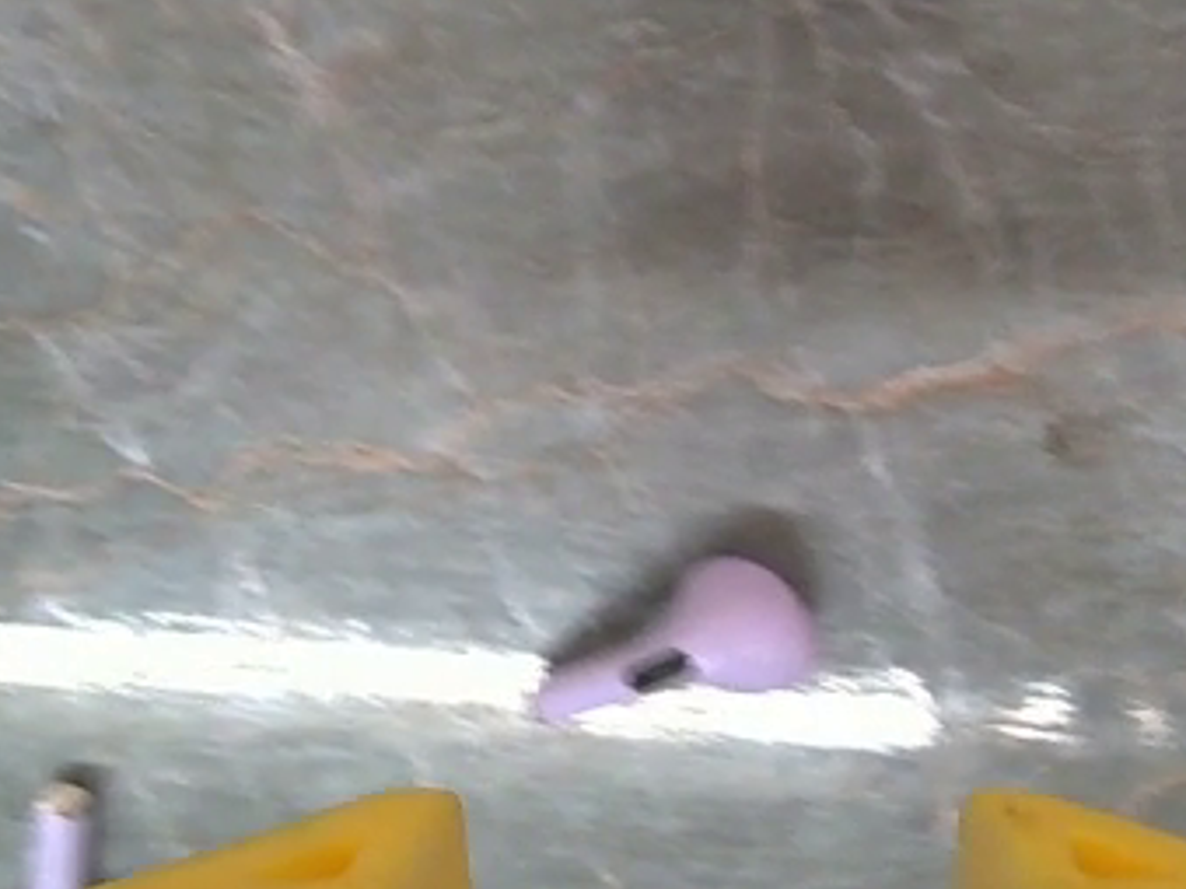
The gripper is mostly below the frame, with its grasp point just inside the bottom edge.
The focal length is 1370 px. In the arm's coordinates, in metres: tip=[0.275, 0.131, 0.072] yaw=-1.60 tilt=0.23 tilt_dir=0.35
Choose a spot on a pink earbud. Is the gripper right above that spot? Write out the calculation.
Pink earbud: at (736, 628)
Spot straight below the gripper: (758, 529)
Offset right in the image ~ -0.002 m
Offset up in the image ~ -0.009 m
Image right, in the arm's axes = (cos(yaw), sin(yaw)) = (cos(-1.60), sin(-1.60)) = (-0.029, -1.000)
Image up, in the arm's axes = (-sin(yaw), cos(yaw)) = (1.000, -0.029)
Move = offset right * image right + offset up * image up = -0.002 * (-0.029, -1.000) + (-0.009) * (1.000, -0.029) = (-0.009, 0.002) m
Target = tip + move = (0.275, 0.131) + (-0.009, 0.002) = (0.266, 0.133) m
Length of the move = sqrt((-0.009)**2 + 0.002**2) = 0.009 m
Lined up (within 0.02 m)? 0.009 < 0.02, so yes
